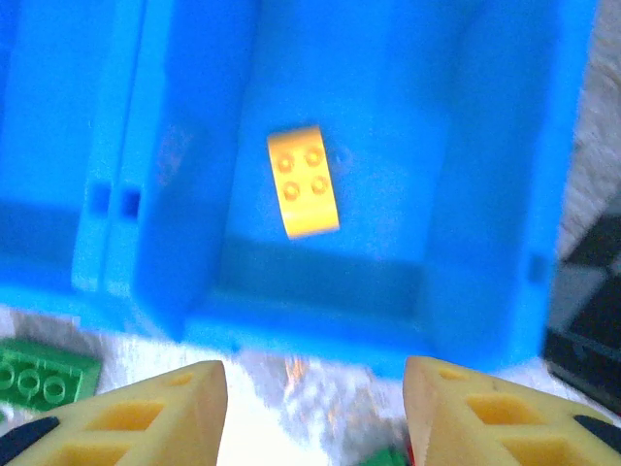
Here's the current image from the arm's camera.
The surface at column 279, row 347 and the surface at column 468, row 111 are 16 centimetres apart.
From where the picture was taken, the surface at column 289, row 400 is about 24 centimetres away.
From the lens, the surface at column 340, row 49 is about 23 centimetres away.
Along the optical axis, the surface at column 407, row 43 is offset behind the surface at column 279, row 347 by 5 centimetres.
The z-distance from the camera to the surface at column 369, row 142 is 23 centimetres.
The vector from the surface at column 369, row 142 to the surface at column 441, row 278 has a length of 9 centimetres.
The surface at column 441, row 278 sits 21 centimetres from the camera.
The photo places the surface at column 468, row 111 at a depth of 21 centimetres.
